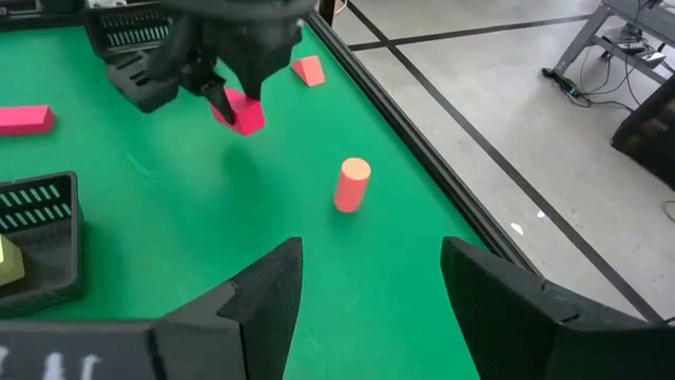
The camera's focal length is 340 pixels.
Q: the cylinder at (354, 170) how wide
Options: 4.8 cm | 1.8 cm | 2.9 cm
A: 2.9 cm
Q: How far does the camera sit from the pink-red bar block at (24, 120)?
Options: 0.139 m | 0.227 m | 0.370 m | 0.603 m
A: 0.370 m
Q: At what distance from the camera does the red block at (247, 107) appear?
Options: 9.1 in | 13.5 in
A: 13.5 in
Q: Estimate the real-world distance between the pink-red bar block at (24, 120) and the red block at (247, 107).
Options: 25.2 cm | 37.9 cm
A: 25.2 cm
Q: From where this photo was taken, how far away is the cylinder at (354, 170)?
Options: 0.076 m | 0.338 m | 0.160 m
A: 0.338 m
